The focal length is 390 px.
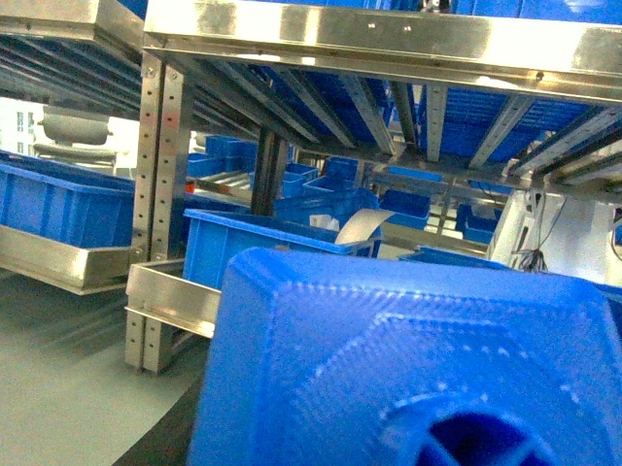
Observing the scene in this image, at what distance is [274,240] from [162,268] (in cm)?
32.1

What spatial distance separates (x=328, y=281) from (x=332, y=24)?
0.70 meters

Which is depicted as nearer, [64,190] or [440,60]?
[440,60]

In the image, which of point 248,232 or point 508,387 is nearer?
point 508,387

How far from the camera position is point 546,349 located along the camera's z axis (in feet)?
0.21

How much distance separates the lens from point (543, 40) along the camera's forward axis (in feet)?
1.88

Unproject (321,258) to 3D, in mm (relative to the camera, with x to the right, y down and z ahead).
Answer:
(0, 3, 78)

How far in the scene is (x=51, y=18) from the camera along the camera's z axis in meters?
0.82

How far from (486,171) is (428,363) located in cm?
154.0

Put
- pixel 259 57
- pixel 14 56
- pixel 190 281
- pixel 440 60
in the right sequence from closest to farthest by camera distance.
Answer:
pixel 440 60 < pixel 259 57 < pixel 190 281 < pixel 14 56

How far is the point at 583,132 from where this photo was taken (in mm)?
793

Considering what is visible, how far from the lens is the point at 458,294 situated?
6.7 centimetres

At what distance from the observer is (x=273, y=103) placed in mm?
1146

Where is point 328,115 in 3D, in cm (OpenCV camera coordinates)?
(2.1, -37.6, 114.7)

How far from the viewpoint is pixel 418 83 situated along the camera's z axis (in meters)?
0.65

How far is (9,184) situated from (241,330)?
4.146 ft

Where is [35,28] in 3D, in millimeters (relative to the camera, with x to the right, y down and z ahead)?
(-625, -470, 849)

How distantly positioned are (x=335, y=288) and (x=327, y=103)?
1132mm

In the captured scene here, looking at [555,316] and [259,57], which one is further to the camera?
[259,57]

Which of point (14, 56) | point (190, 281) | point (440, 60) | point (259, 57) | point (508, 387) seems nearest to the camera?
point (508, 387)

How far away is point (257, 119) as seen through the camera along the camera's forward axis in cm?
123.2

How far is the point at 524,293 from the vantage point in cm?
6.9

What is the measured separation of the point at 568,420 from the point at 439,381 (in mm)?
21
